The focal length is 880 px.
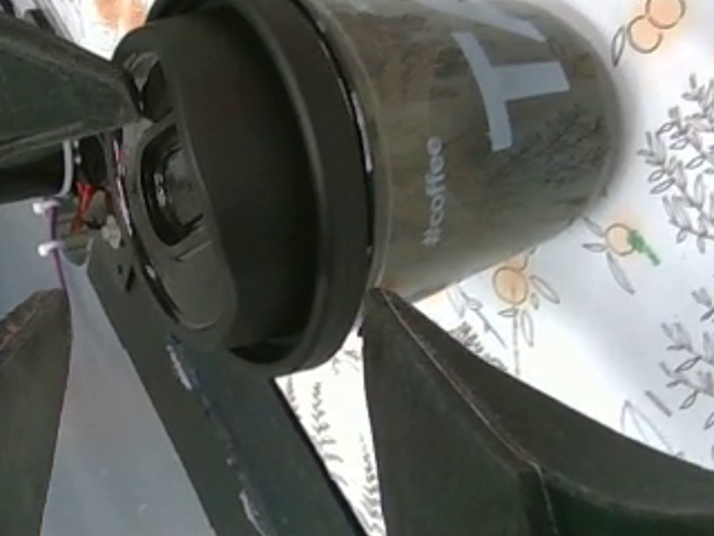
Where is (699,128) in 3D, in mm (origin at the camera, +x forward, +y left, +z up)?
(214, -78, 33)

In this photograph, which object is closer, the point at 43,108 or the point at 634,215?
the point at 43,108

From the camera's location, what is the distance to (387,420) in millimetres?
125

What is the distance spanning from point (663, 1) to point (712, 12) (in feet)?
0.040

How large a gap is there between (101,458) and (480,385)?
0.562m

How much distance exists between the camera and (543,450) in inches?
3.34

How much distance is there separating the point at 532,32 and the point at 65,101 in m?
0.111

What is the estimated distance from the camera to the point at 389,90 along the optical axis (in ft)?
0.565

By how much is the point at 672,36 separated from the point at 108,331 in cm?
42.2

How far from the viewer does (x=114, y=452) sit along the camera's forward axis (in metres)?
0.591

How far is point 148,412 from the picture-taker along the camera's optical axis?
525mm

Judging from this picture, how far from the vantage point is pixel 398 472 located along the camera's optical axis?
0.390ft

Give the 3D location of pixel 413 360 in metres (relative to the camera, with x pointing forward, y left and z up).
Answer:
(0.111, -0.007, -0.011)

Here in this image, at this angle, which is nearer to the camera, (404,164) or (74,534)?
(404,164)

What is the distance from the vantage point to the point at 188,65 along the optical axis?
0.163 metres

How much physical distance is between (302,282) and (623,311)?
4.18 inches

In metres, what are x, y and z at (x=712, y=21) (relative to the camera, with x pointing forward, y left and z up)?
(0.205, -0.079, 0.055)

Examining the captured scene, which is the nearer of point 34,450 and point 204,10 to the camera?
point 34,450

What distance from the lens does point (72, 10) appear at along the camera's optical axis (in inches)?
19.54

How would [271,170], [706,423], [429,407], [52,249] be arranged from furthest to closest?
1. [52,249]
2. [706,423]
3. [271,170]
4. [429,407]

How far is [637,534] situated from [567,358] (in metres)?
0.212

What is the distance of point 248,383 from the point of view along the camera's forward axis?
41.7 centimetres

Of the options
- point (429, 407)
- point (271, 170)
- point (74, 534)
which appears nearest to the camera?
point (429, 407)
